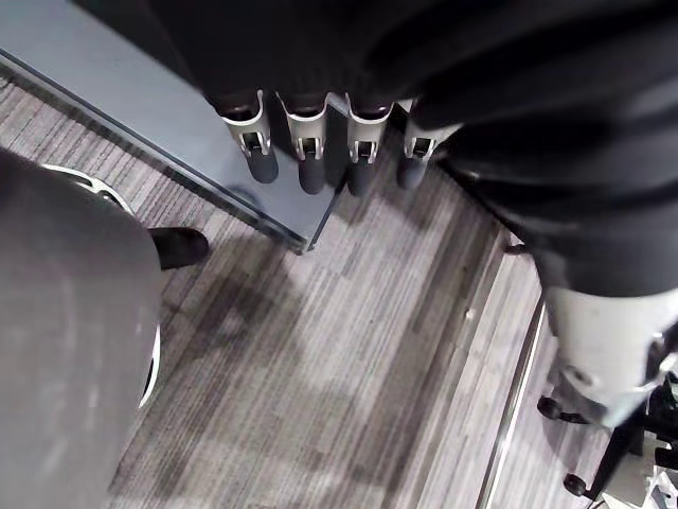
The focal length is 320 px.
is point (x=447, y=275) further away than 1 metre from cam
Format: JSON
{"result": false}

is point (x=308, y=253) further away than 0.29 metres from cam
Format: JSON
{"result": true}

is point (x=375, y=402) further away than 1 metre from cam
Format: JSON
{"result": false}

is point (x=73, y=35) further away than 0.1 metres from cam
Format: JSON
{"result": true}

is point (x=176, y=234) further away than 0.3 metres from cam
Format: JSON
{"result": true}

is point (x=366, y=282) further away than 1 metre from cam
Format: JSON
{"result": false}

